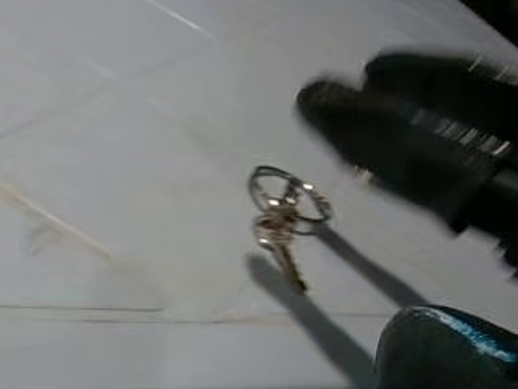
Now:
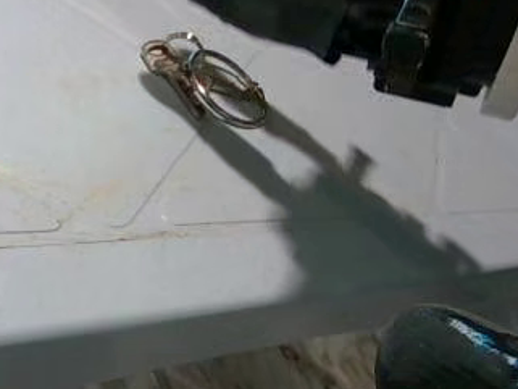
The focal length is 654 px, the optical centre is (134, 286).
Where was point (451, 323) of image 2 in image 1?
on the gripper
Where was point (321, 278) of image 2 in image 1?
hidden
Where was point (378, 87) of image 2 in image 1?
moved
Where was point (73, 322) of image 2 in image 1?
out of view
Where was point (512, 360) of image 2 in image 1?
on the gripper
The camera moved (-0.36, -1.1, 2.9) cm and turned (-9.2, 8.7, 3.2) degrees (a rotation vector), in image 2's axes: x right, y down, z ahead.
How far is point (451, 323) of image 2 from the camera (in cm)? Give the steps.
In image 1: it moves with the camera, so can't triangulate
Depth by eye ≈ 8.5 cm
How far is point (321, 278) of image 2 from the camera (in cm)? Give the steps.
In image 1: hidden, so can't triangulate
Depth by eye ≈ 24.6 cm
